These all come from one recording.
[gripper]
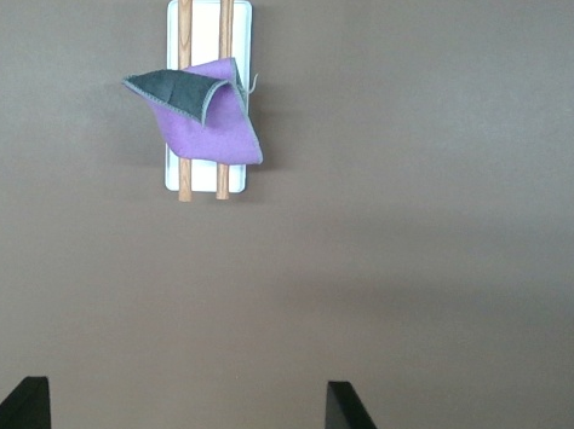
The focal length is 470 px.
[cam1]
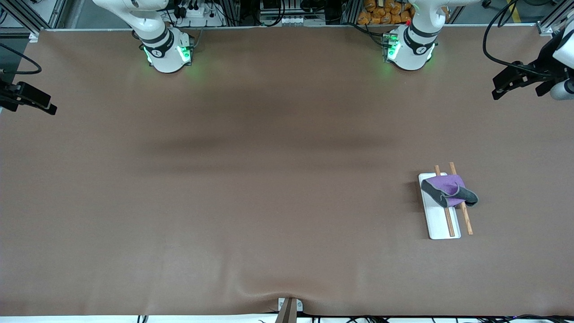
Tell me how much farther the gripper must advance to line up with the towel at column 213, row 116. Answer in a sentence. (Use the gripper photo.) The forward distance from the fingertips along the tool axis to the towel at column 213, row 116 is 0.337 meters.
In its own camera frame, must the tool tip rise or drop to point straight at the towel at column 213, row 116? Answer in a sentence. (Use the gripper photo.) For pointing at the towel at column 213, row 116, the required shift in the wrist image is up.
